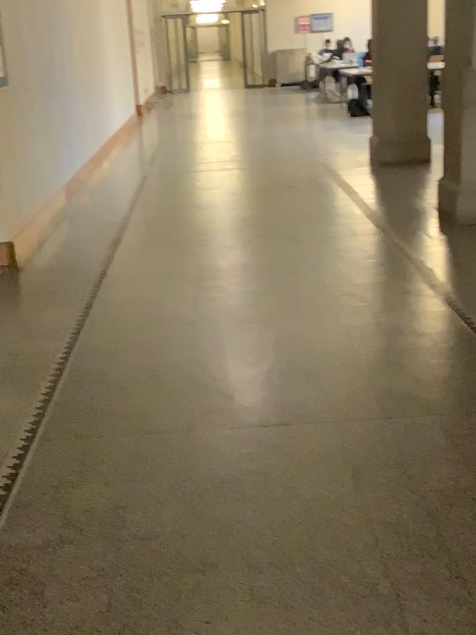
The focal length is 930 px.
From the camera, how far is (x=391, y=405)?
152 inches

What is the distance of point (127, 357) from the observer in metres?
4.59

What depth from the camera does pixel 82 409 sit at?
3.99 metres

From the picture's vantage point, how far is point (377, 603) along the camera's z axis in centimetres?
257

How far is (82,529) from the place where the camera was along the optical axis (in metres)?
3.04

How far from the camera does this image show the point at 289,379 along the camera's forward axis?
4213 millimetres

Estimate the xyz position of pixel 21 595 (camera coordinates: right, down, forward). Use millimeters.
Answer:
(-620, 793, 2696)

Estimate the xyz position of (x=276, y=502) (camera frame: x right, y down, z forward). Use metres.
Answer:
(0.13, 0.62, 3.15)

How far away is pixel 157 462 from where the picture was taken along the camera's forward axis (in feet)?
11.4

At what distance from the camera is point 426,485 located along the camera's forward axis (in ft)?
10.5

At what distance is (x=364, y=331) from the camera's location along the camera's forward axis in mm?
4769
